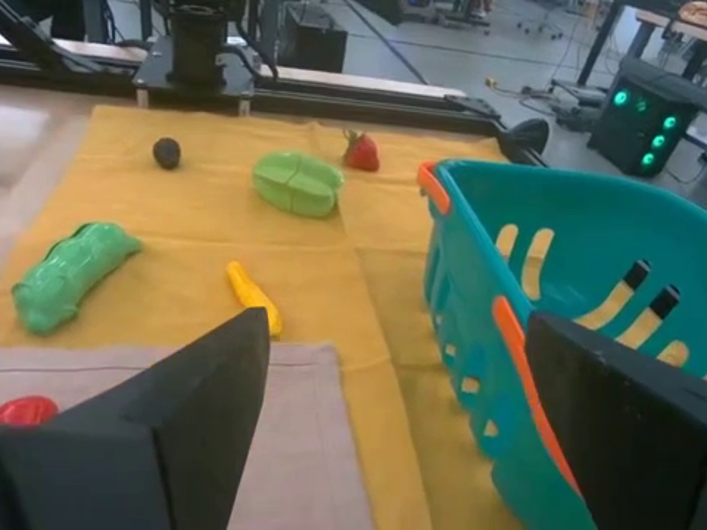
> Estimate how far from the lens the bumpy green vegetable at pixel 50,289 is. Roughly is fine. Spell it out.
Twenty-five centimetres
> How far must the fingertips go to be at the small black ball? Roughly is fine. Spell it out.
Thirty-five centimetres
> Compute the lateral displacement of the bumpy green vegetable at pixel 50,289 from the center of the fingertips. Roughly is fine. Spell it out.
Sixteen centimetres left
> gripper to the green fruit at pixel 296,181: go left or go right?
Left
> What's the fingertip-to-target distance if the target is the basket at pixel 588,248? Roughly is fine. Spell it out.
Twenty-seven centimetres
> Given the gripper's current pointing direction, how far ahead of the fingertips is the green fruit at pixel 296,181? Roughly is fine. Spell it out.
Twenty-seven centimetres
